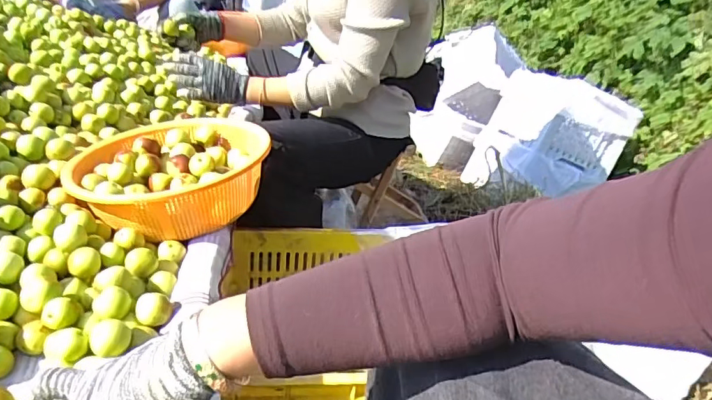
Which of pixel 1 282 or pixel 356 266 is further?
pixel 1 282

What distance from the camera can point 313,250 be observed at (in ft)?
3.13

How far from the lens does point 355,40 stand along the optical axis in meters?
0.95

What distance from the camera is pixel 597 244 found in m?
0.27

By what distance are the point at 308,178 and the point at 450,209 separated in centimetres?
75.8

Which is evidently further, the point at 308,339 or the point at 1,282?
the point at 1,282

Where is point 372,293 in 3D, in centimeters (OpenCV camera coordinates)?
(1.1, 6.2, 33.6)

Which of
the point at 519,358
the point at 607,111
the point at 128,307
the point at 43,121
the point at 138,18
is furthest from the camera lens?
the point at 138,18

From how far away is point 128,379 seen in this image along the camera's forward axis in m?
0.33

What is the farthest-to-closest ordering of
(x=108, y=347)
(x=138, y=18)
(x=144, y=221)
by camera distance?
(x=138, y=18), (x=144, y=221), (x=108, y=347)

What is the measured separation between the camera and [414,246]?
35.3cm

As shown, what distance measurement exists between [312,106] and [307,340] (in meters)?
0.74

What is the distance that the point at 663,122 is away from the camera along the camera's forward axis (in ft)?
5.62

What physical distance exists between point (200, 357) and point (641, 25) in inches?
80.56

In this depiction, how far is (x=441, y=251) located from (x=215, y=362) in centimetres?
16.3

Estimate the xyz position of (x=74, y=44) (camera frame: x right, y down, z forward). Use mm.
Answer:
(-624, -346, 1129)

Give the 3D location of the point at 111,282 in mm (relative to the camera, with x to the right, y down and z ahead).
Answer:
(-254, 86, 528)

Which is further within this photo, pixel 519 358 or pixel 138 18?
pixel 138 18

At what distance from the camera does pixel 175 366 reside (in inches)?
12.78

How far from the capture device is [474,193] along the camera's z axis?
152.7 centimetres

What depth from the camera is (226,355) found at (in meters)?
0.33

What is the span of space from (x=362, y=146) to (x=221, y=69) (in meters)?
0.32

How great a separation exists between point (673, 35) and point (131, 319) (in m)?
1.92
